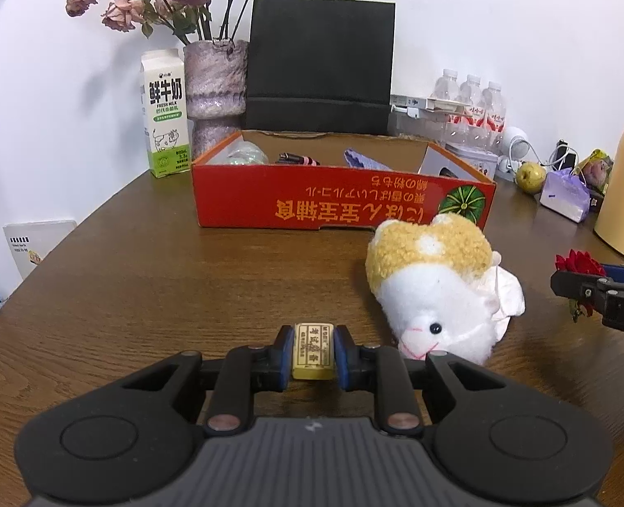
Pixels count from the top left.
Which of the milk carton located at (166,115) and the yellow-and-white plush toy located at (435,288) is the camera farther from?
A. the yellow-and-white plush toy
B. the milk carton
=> B
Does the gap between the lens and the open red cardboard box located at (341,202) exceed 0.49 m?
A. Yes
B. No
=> B
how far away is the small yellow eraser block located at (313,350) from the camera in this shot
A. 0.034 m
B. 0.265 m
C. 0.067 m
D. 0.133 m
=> D
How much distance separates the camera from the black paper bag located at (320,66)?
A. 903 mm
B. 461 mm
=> B
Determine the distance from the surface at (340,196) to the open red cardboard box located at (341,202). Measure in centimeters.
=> 0.6 cm.
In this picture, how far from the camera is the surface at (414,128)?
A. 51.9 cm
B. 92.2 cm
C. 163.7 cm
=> A
